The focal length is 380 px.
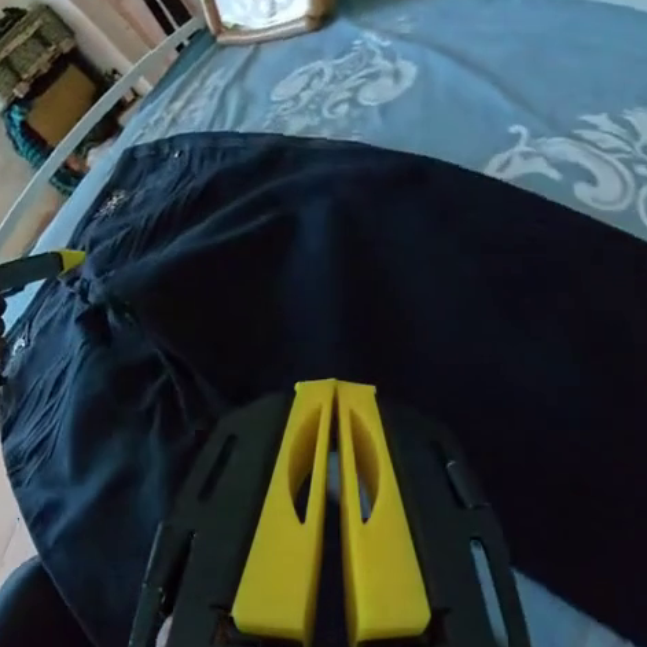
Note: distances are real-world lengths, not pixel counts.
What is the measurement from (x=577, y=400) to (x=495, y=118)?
395 millimetres

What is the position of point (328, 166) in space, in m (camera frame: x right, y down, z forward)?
(0.007, -0.222, 0.530)

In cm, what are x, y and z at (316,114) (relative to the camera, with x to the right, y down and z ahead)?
(-1.4, -37.7, 65.3)

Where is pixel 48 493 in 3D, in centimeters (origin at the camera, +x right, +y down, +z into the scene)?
(-44.1, 24.7, 47.8)

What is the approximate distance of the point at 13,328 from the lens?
2.651 ft

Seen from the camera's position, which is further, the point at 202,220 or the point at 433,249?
the point at 202,220

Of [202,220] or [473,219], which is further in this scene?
[202,220]

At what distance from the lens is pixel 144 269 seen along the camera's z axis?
0.528m

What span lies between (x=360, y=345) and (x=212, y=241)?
0.902 feet

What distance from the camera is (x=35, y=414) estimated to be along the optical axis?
0.600 m

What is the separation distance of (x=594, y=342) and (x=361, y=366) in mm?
214

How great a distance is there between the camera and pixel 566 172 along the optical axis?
0.382 m

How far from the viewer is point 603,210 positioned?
345mm

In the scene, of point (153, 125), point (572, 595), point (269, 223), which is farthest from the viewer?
point (153, 125)

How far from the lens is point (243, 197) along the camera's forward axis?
569mm

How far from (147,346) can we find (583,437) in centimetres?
51.2

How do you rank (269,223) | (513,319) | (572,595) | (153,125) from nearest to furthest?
(572,595), (513,319), (269,223), (153,125)

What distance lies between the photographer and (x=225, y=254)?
49.4 centimetres

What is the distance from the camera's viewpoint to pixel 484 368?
1.034ft

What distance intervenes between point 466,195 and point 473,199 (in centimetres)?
1.1

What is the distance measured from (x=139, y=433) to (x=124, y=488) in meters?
0.073

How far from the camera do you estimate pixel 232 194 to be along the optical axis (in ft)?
1.982

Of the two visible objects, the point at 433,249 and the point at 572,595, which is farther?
the point at 433,249
